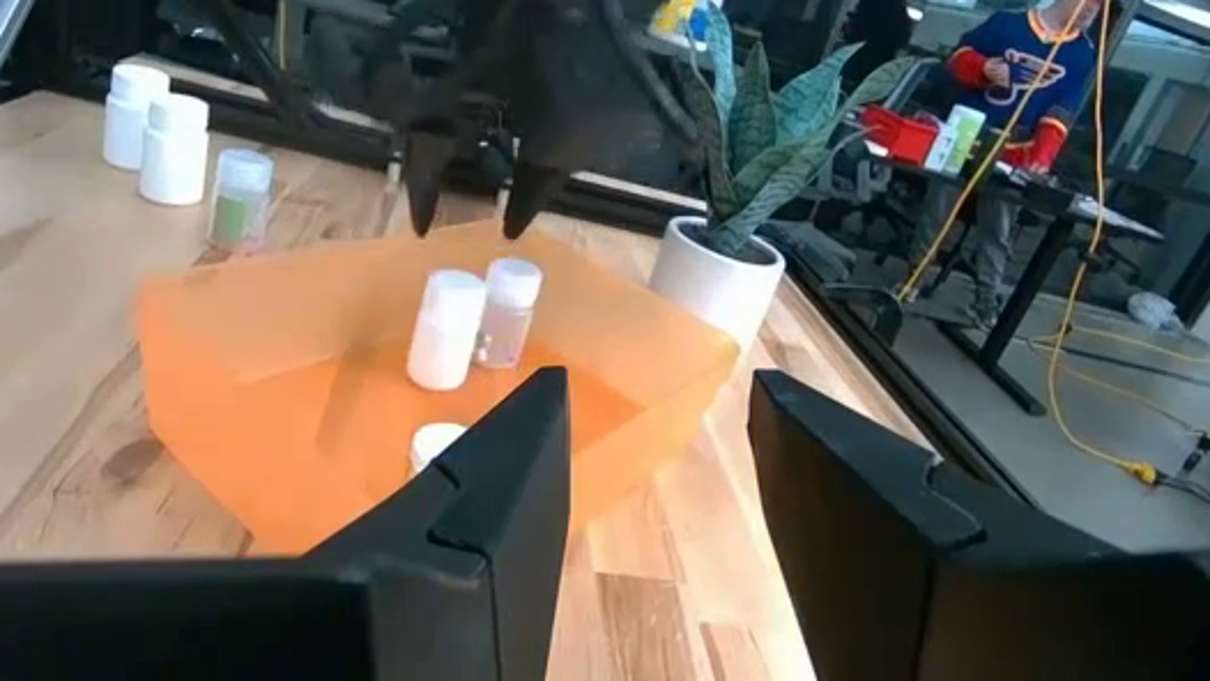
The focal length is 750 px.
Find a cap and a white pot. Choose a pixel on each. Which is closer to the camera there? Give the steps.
Cap: at (452, 309), depth ≈ 39.7 cm
White pot: at (721, 288), depth ≈ 54.2 cm
Depths: 39.7 < 54.2
Answer: cap
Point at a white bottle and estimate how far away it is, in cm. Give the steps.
Location: (175, 148)
Opposite edges: (169, 202), (183, 95)
Size in the image = √((183 − 169)² + (202 − 95)²) = 108 px
Actual size ≈ 7.6 cm
Depth = focal length × actual size / size in the image = 750 × 7.6 / 108 = 52.8 cm
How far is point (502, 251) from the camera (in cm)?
49.3
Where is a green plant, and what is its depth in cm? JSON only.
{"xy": [767, 129], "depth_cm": 55.1}
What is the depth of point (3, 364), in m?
0.34
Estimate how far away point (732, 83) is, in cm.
55.8
